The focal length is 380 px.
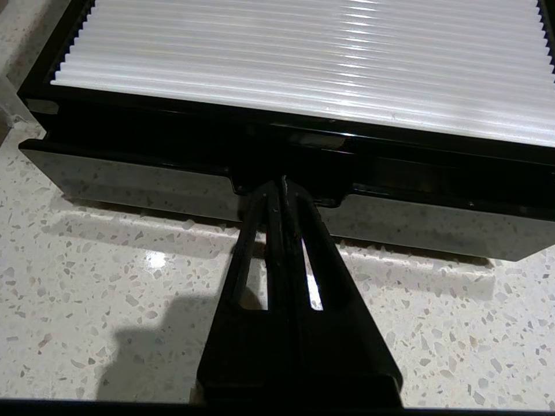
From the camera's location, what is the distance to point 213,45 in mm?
150

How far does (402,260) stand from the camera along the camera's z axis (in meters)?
0.186

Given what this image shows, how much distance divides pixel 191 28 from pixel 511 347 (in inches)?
7.66

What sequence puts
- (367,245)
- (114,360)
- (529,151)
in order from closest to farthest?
(529,151) → (114,360) → (367,245)

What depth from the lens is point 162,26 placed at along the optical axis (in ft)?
0.506

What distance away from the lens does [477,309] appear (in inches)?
7.03

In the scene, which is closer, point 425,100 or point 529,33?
point 425,100

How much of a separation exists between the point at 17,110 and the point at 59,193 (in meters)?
0.057

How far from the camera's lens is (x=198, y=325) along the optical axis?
166 mm

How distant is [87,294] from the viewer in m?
0.168

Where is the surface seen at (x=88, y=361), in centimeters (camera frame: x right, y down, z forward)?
(-8.2, 6.7, 15.6)

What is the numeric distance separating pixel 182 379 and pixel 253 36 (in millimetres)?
146

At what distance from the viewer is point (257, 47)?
151 mm

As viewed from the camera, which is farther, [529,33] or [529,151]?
[529,33]

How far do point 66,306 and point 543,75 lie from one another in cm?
22.3

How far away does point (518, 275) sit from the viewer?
0.188m

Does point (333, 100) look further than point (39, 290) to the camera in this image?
No

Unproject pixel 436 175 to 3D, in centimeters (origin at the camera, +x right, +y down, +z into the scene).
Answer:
(5.9, -1.2, 14.5)

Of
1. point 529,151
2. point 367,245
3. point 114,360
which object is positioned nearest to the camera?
point 529,151

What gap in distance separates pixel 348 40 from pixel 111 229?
140mm

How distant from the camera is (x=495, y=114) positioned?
0.143 m

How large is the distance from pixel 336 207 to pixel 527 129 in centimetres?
7.2

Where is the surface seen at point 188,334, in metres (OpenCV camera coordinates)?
(-0.040, 0.057, 0.164)
